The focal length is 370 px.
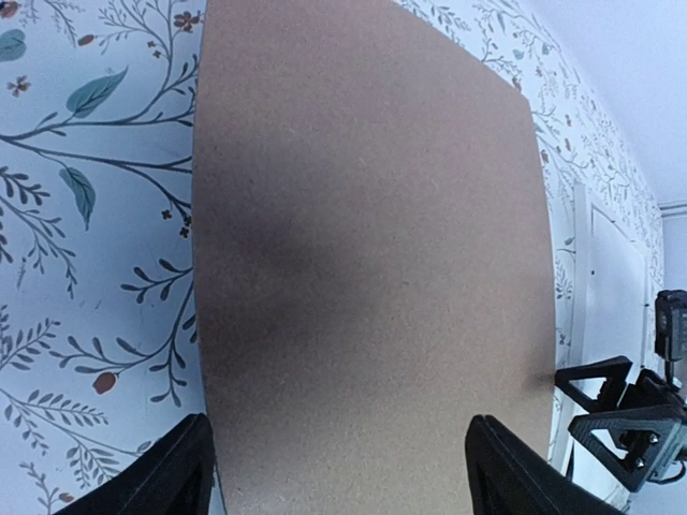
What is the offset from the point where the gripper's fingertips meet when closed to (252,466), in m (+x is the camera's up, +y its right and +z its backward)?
(-0.036, -0.036, -0.037)

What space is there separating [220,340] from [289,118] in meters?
0.10

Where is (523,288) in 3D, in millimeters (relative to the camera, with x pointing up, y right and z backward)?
(-27, 141, -257)

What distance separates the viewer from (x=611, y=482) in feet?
1.36

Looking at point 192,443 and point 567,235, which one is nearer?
point 192,443

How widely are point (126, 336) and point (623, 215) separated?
2.014 ft

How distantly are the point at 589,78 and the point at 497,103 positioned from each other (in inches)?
13.84

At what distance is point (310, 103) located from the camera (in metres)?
0.17

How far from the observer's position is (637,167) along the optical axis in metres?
0.54

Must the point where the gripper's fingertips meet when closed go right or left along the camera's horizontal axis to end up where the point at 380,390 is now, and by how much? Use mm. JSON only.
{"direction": "right", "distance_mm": 19}

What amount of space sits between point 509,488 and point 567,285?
0.999ft

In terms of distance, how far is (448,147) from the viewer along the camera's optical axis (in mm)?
221

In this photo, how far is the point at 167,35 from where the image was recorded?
14.2cm

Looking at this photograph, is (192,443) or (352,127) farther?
(352,127)

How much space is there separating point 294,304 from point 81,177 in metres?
0.11

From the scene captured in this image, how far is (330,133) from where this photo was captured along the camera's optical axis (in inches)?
6.84

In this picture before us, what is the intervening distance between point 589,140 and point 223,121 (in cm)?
45.9

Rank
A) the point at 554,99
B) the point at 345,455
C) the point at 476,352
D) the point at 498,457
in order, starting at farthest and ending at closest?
the point at 554,99
the point at 476,352
the point at 345,455
the point at 498,457

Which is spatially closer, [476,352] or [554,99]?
[476,352]

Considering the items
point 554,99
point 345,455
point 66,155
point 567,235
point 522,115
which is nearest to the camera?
point 66,155

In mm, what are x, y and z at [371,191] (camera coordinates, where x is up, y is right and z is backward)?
(31, 16, -183)

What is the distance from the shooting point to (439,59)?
0.755 ft

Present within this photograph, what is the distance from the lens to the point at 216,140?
5.62 inches

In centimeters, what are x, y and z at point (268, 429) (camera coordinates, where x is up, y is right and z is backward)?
(-7.3, -2.9, -13.7)

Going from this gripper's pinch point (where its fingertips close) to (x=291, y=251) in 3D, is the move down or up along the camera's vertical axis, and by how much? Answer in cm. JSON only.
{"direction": "up", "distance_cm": 5.2}

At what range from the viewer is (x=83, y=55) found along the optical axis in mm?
121

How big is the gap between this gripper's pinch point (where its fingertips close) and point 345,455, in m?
0.07
